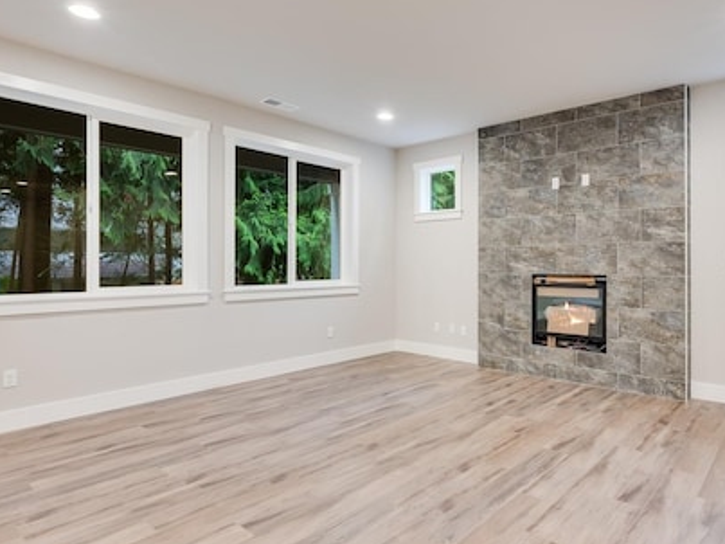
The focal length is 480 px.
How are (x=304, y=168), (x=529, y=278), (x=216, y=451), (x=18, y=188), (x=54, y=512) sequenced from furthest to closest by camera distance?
(x=304, y=168)
(x=529, y=278)
(x=18, y=188)
(x=216, y=451)
(x=54, y=512)

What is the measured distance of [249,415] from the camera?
3.97 meters

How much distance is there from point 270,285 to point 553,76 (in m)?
3.50

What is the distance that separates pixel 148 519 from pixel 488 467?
1742 millimetres

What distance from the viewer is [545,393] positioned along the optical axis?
427 centimetres

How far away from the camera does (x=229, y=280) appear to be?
198 inches

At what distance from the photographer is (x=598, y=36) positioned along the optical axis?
10.2 feet

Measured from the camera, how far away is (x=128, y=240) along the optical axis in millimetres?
4638

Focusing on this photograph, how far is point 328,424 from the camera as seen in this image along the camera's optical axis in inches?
144

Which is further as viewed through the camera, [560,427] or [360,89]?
[360,89]

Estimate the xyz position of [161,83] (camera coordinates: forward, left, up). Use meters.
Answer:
(4.56, 1.70, 1.64)

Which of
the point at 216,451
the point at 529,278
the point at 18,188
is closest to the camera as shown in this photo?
the point at 216,451

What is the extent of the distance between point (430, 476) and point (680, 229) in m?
3.10

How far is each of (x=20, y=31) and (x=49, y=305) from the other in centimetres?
191

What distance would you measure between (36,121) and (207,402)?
2555mm

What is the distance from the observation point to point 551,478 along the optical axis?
255cm

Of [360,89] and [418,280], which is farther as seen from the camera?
[418,280]

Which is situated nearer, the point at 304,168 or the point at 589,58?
the point at 589,58

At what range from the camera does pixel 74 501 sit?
8.81 feet

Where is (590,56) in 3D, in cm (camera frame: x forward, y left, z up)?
(342, -174, 164)

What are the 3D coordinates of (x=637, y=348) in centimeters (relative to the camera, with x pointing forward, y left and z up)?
(412, -257, -71)

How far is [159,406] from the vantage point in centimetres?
435

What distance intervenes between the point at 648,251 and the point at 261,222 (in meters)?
3.97
